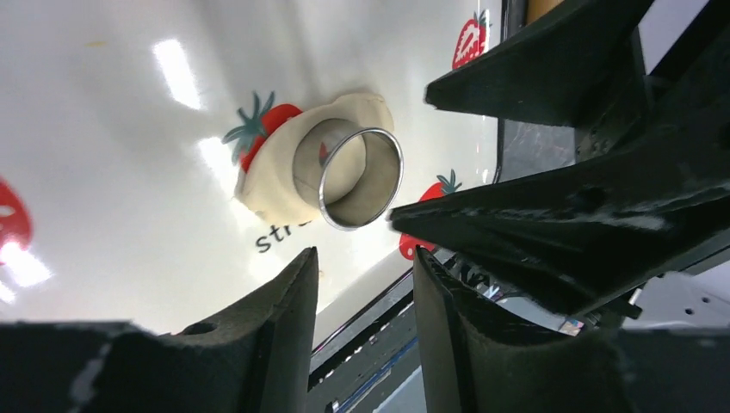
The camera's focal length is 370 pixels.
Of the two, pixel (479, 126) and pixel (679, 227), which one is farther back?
pixel (479, 126)
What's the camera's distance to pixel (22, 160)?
roughly 5.4 in
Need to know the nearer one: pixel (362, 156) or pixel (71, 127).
pixel (71, 127)
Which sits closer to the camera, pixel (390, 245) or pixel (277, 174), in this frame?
pixel (277, 174)
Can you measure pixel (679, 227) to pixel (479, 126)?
roughly 9.6 in
